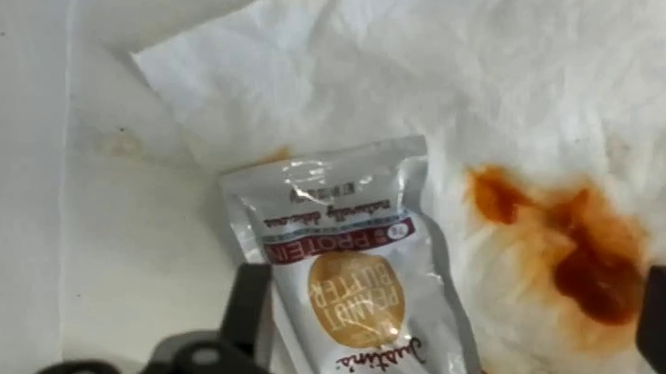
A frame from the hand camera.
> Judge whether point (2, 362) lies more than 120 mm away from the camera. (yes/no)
Yes
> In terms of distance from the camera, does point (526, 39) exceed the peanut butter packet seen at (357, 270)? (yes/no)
No
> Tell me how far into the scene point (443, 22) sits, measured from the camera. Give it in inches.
7.8 in
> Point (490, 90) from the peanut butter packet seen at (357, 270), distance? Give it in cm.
7.9 cm
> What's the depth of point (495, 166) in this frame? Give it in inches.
8.4 in
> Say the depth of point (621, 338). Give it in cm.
23.3 cm
